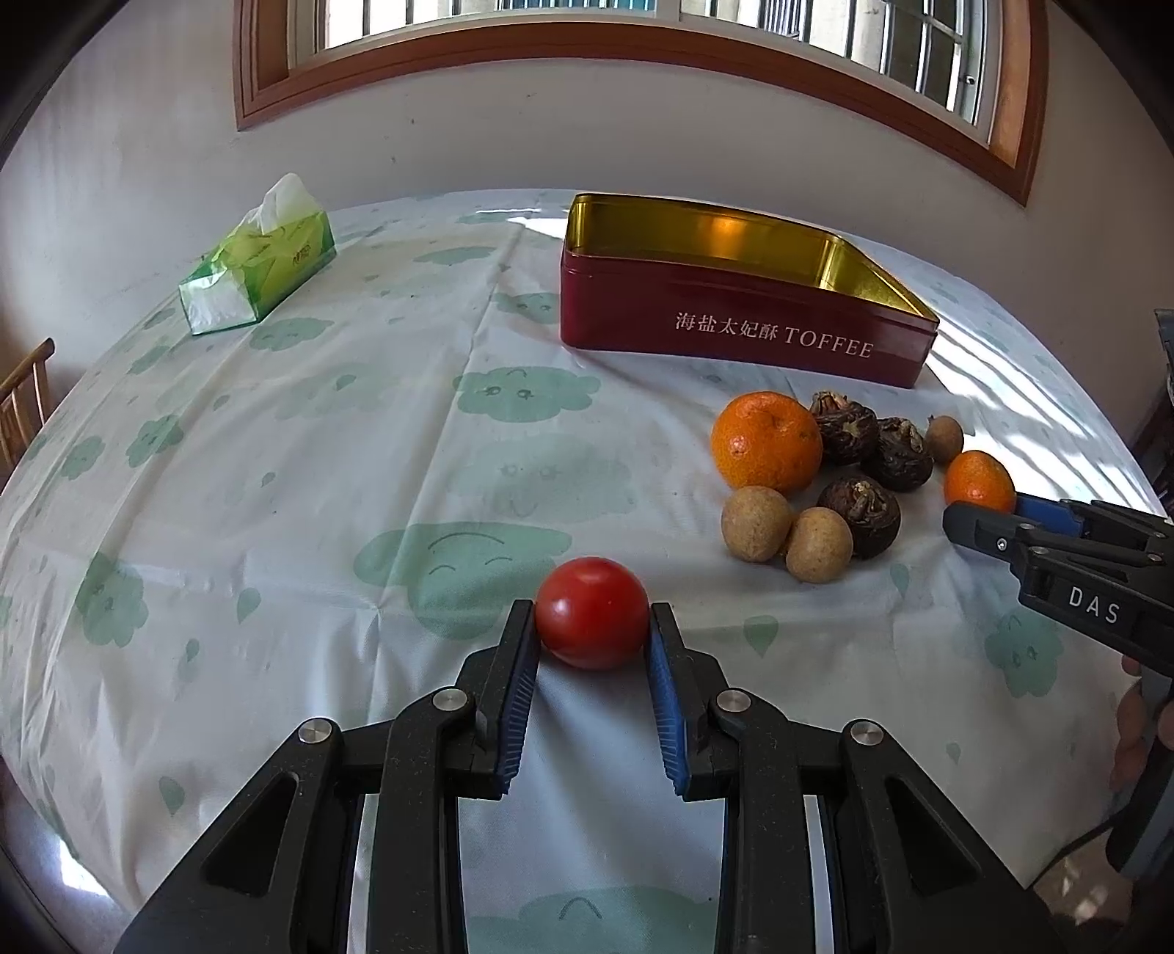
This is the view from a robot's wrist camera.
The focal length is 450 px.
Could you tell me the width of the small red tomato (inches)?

roughly 1.1 in

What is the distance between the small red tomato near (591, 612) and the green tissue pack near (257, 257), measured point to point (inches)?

roughly 14.4 in

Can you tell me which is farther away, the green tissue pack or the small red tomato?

the green tissue pack

